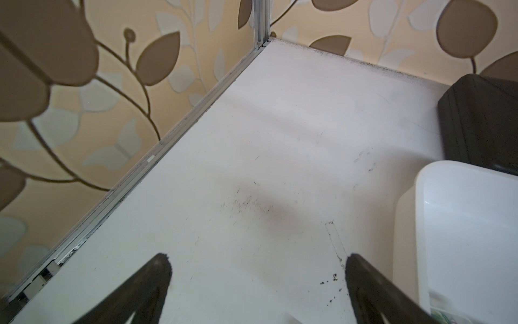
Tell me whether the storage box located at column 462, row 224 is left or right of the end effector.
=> It's right for the storage box located at column 462, row 224.
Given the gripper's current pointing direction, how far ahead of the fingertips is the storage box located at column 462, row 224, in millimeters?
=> Around 114 millimeters to go.
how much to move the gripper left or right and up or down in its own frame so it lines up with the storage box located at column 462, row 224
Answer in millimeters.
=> It's 269 millimeters to the right and 89 millimeters down in the gripper's frame.
